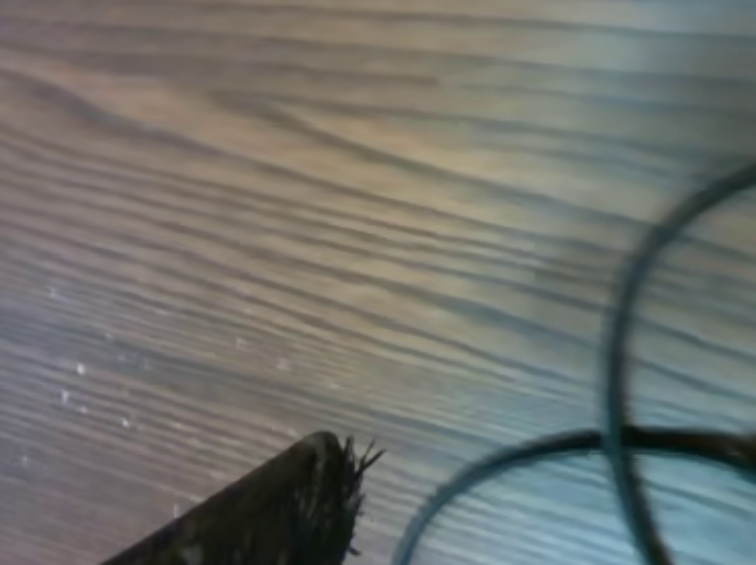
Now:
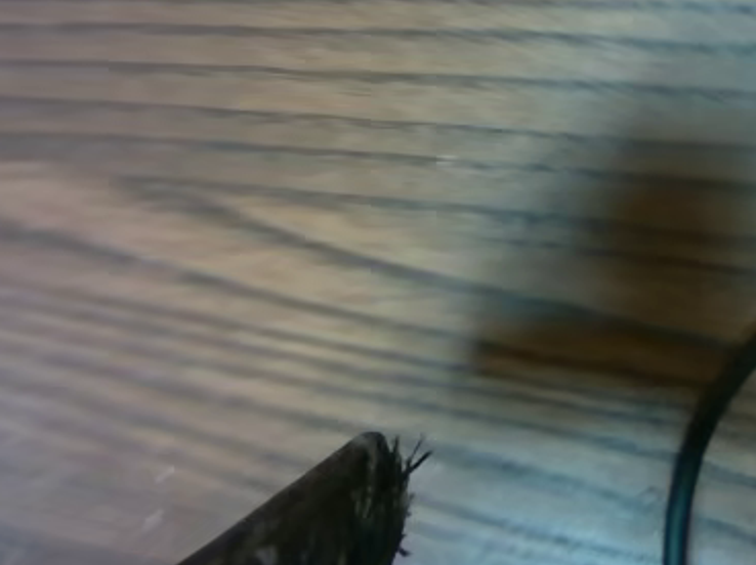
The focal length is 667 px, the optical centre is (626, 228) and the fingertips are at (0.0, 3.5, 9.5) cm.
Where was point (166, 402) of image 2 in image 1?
[247, 259]
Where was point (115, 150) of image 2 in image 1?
[207, 70]
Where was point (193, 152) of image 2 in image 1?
[261, 72]
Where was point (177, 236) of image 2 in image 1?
[251, 136]
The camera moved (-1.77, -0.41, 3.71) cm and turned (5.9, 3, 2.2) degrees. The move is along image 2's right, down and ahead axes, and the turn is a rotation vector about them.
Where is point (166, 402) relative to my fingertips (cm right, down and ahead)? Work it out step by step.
Match in image 1: (247, 259)
Lens distortion: small
Corrected for the turn = (247, 259) rotated by (-5.9, -3, -2.2) degrees = (197, 346)
Disparity in y = 346 - 402 = -56 px
Pixels from centre = 346 - 228 = 118 px
Depth = (focal length × move down - pixels from centre × move ahead) / disparity = (667 × (-0.41) - 118 × 3.71) / (-56) = (-273.47 - 437.78) / (-56) = -711.25 / (-56) = 12.7 cm
Right of the camera ≈ -8.9 cm
Down from the camera ≈ 3.4 cm
Offset = (right, down, depth) - fingertips = (-8.9, 3.4, 12.7) - (0.0, 3.5, 9.5) = (-8.9, -0.1, 3.2) cm
Between the fingers? no
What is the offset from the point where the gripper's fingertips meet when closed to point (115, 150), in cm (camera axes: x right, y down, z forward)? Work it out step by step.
Match in image 1: (207, 70)
Lens distortion: small
Corrected for the turn = (207, 70) rotated by (-5.9, -3, -2.2) degrees = (160, 154)
Disparity in x = 160 - 115 = 45 px
Pixels from centre = 160 - 626 = -466 px
Depth = (focal length × move right - pixels from centre × move ahead) / disparity = (667 × (-1.77) - (-466) × 3.71) / 45 = (-1180.59 - (-1728.86)) / 45 = 548.27 / 45 = 12.2 cm
Right of the camera ≈ -9.5 cm
Down from the camera ≈ -1.4 cm
Offset = (right, down, depth) - fingertips = (-9.5, -1.4, 12.2) - (0.0, 3.5, 9.5) = (-9.5, -4.9, 2.7) cm
Between the fingers? no
